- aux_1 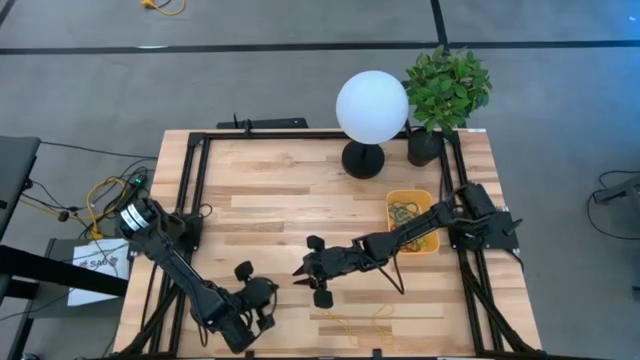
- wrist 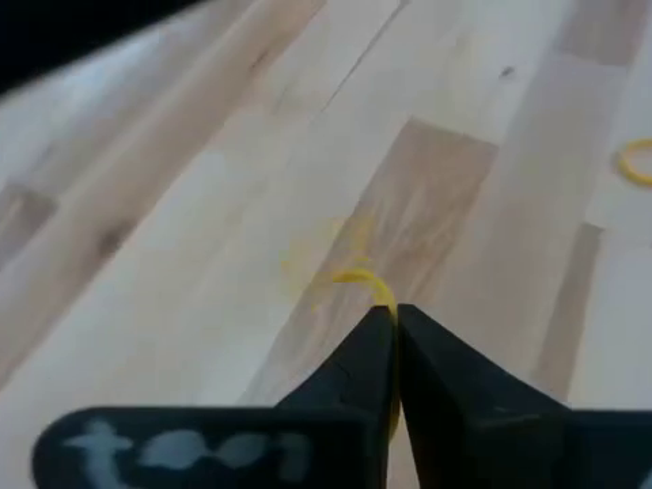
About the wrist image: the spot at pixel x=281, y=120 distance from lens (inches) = 9.1
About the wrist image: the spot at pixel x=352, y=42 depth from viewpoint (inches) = 10.0
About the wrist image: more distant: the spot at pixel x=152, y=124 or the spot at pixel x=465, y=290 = spot at pixel x=152, y=124
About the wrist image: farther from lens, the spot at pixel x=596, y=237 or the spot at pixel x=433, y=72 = spot at pixel x=433, y=72
